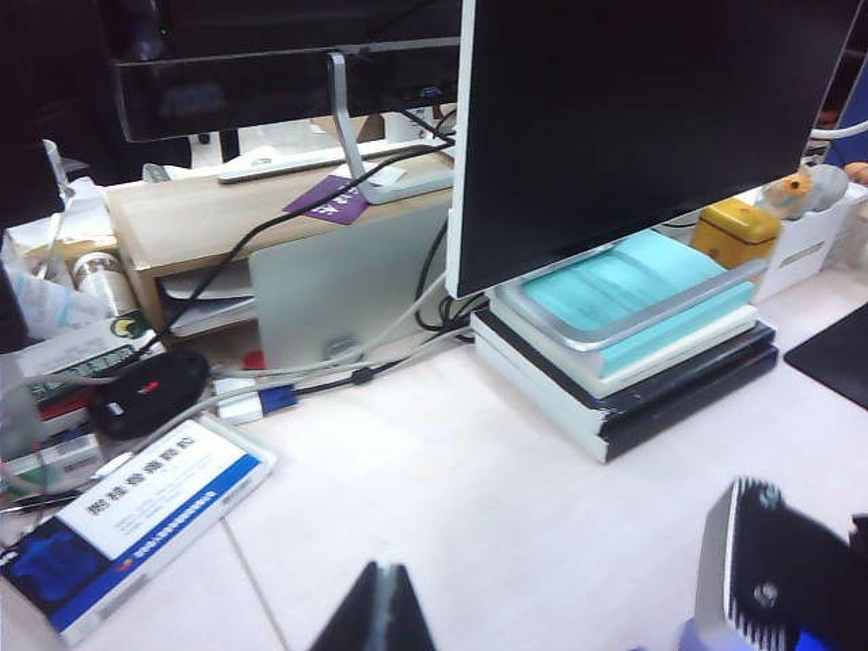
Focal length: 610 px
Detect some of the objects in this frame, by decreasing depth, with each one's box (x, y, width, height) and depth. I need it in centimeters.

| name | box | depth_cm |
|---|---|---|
| white storage box | [739, 183, 129, 119] | 84.2 |
| orange toy figurine | [755, 165, 57, 55] | 78.5 |
| yellow box | [690, 198, 91, 71] | 76.3 |
| black mouse pad | [784, 304, 84, 106] | 76.0 |
| purple card | [283, 175, 86, 50] | 71.1 |
| clear plastic container | [72, 252, 65, 64] | 70.0 |
| wooden monitor stand | [106, 153, 346, 175] | 66.3 |
| black computer monitor | [98, 0, 363, 141] | 62.6 |
| black hardcover book | [476, 311, 302, 150] | 61.2 |
| black computer monitor | [0, 8, 62, 346] | 53.0 |
| black computer monitor | [448, 0, 412, 296] | 48.6 |
| blue and white box | [0, 416, 275, 228] | 46.4 |

